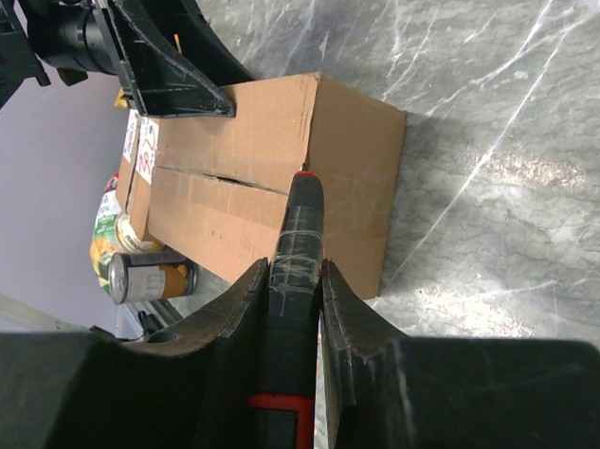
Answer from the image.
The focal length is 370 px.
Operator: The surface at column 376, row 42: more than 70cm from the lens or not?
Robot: No.
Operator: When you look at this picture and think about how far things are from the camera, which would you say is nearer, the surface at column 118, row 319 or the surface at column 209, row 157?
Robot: The surface at column 209, row 157.
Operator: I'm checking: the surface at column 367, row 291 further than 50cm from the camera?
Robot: No.
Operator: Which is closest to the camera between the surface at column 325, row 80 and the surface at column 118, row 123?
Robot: The surface at column 325, row 80.
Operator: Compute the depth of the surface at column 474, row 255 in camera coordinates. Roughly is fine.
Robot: Around 26cm.
